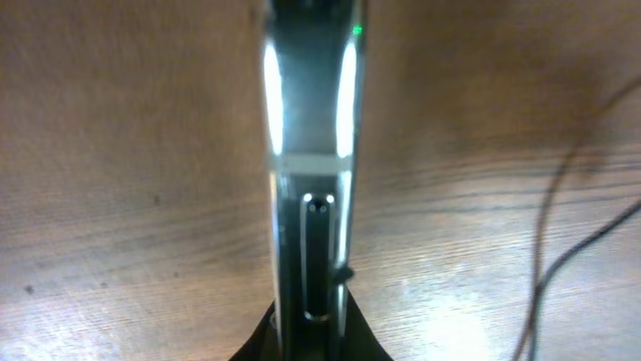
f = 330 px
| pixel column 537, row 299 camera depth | 22.3 cm |
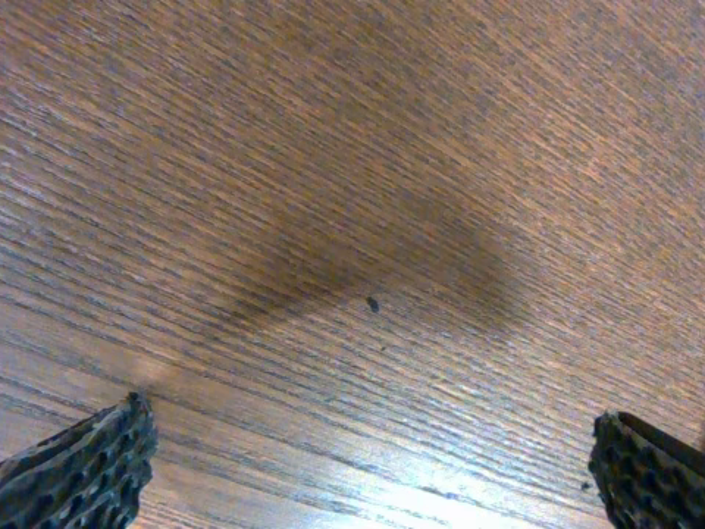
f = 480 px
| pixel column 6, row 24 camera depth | 9.1 cm |
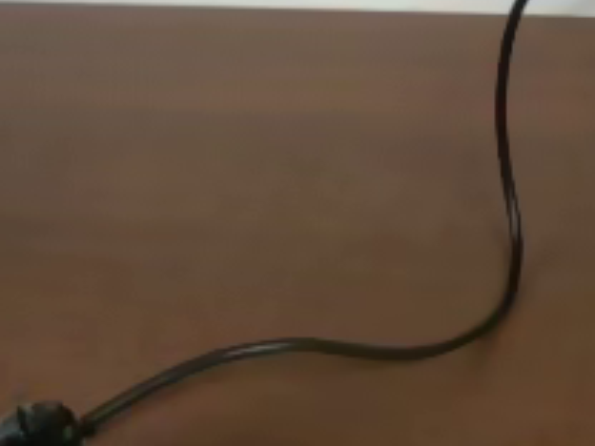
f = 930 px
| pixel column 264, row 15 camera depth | 65.2 cm |
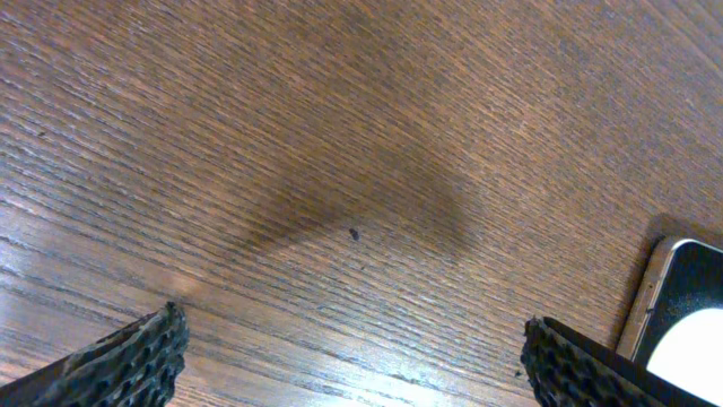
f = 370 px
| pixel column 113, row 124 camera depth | 9.1 cm |
